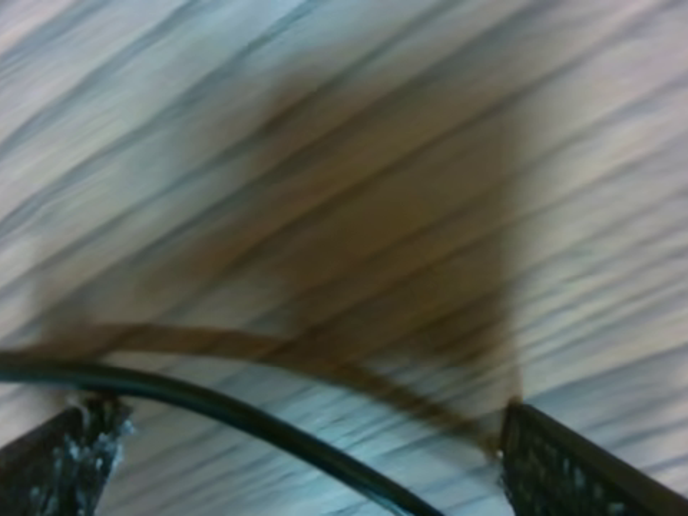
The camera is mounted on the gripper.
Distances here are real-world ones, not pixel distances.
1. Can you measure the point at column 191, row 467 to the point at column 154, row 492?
11 mm
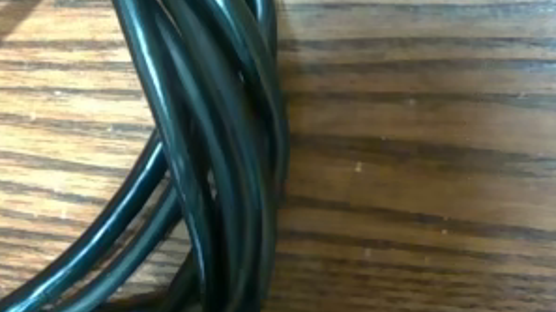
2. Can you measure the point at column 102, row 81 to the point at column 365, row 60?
45 mm
